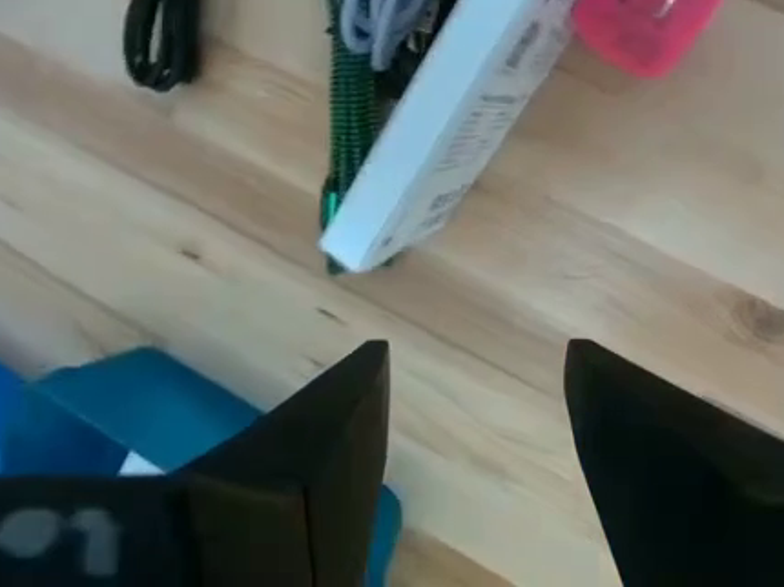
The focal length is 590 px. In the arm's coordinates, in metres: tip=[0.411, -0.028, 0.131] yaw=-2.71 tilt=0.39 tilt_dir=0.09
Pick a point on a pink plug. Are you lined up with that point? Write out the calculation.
Pink plug: at (649, 0)
Going straight down, the gripper lands at: (580, 241)
Offset right in the picture ≈ 0.022 m
Offset up in the picture ≈ 0.079 m
Picture right, in the arm's axes = (cos(yaw), sin(yaw)) = (cos(-2.71), sin(-2.71)) = (-0.908, -0.418)
Picture up, in the arm's axes = (-sin(yaw), cos(yaw)) = (0.418, -0.908)
Move = offset right · picture right + offset up · picture up = 0.022 · (-0.908, -0.418) + 0.079 · (0.418, -0.908) = (0.013, -0.081) m
New position = tip + move = (0.411, -0.028) + (0.013, -0.081) = (0.424, -0.109) m
Length of the move = √(0.013² + (-0.081)²) = 0.082 m
Lined up (within 0.02 m)? 0.082 ≥ 0.02, so no
